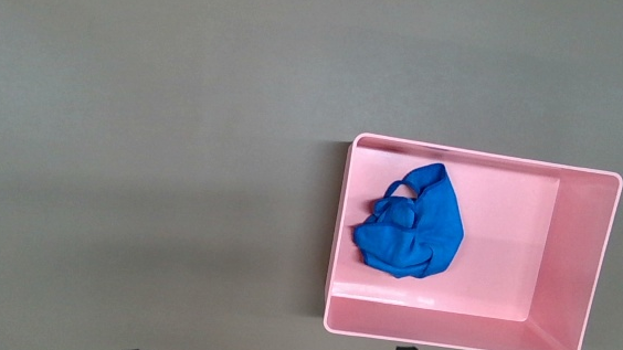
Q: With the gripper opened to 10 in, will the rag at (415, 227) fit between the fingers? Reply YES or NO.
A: YES
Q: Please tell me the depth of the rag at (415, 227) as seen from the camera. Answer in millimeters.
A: 564 mm
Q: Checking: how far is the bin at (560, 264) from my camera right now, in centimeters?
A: 57.3 cm
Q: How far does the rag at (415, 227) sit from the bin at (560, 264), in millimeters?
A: 206 mm
